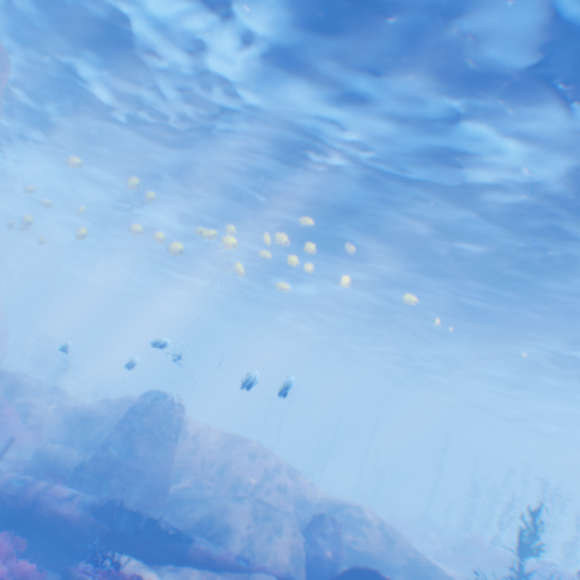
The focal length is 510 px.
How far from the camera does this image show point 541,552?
33216mm

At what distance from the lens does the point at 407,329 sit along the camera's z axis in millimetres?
33667

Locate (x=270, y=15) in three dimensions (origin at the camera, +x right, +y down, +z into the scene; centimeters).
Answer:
(-50, -602, 1198)

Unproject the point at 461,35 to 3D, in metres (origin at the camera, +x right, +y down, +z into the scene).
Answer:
(3.30, -4.92, 10.90)

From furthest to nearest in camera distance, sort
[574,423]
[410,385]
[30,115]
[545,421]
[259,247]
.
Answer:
1. [410,385]
2. [545,421]
3. [574,423]
4. [259,247]
5. [30,115]

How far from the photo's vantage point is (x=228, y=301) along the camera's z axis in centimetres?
4586

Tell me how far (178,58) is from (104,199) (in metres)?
16.8

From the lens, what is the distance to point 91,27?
14.5 meters

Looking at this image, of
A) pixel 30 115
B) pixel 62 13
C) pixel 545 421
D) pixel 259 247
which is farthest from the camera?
pixel 545 421

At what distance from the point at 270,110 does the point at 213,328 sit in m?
54.4

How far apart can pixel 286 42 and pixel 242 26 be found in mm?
1114

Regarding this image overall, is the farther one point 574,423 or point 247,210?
point 574,423

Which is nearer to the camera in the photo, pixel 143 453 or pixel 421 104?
pixel 421 104

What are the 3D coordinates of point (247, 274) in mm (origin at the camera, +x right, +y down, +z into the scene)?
(-3034, -892, 34297)

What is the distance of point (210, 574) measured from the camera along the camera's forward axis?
11.1 m

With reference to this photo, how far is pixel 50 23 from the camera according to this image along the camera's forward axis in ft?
49.0

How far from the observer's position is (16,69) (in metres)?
18.2

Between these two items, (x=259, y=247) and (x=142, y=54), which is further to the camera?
(x=259, y=247)

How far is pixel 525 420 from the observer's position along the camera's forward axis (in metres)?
51.0

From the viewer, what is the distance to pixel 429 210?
17914mm

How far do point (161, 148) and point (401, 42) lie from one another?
454 inches

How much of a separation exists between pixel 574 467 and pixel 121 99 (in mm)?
81134

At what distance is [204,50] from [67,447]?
12910 millimetres
